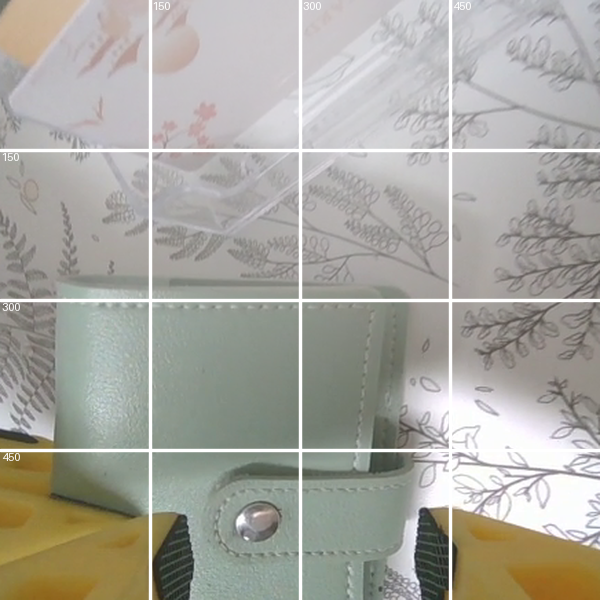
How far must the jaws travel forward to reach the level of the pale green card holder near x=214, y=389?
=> About 2.6 cm.
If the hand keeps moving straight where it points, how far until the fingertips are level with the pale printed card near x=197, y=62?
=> About 5.6 cm.
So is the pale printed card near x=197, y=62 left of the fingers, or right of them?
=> Left.
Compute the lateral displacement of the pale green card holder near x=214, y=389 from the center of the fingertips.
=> Left 1.8 cm.
